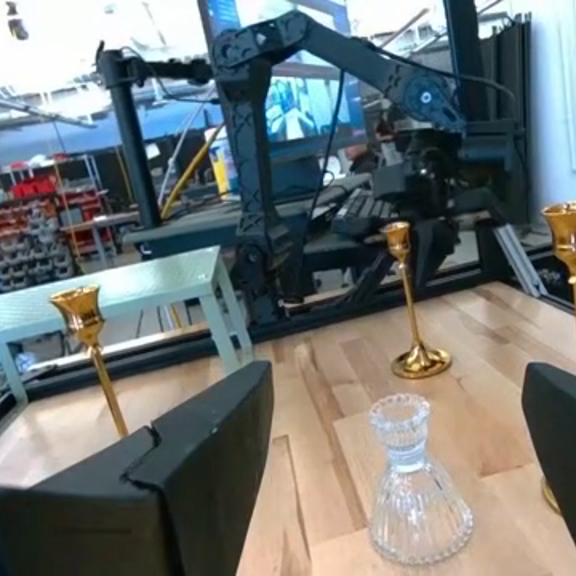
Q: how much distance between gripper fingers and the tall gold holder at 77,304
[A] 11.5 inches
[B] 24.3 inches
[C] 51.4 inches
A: [A]
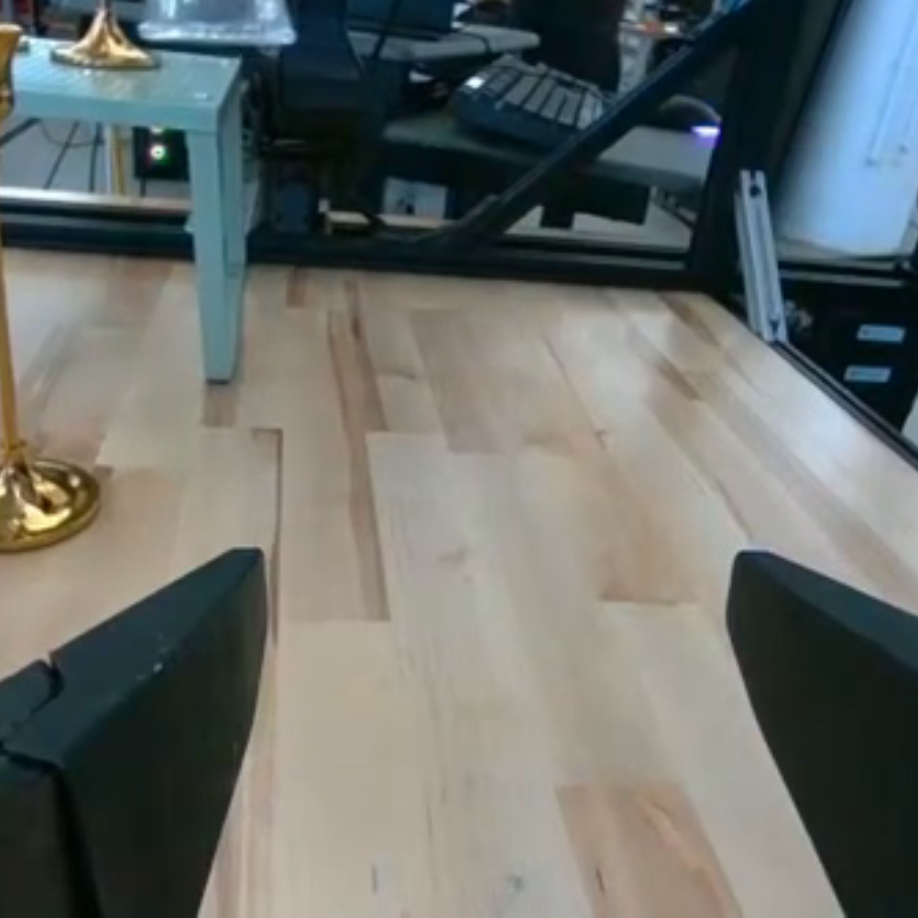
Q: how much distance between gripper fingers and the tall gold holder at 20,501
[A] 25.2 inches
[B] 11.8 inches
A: [B]
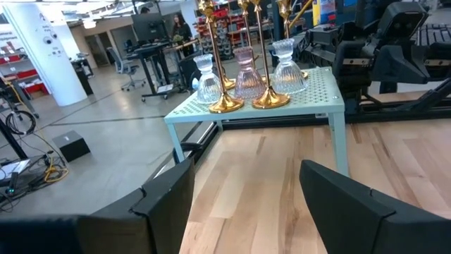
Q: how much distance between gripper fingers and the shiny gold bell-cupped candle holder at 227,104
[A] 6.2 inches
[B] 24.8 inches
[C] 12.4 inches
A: [C]
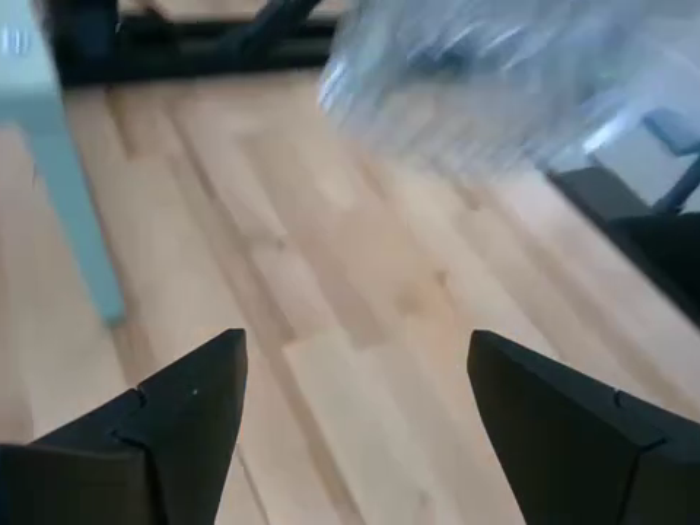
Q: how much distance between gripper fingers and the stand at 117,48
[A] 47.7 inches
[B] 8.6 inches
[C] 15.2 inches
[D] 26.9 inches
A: [C]
